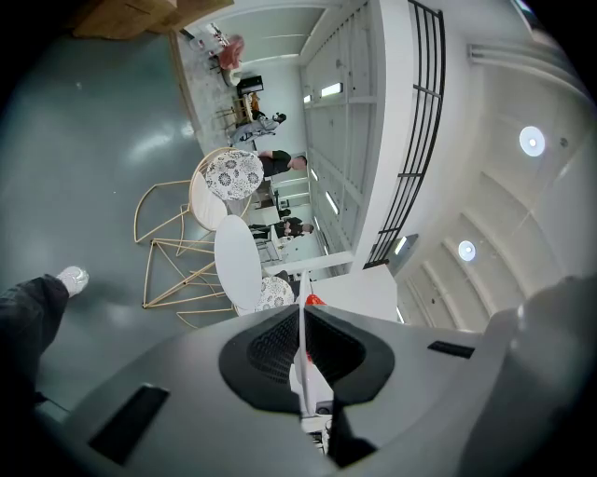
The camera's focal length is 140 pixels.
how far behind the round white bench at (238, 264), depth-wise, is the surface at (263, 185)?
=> about 11.2 feet
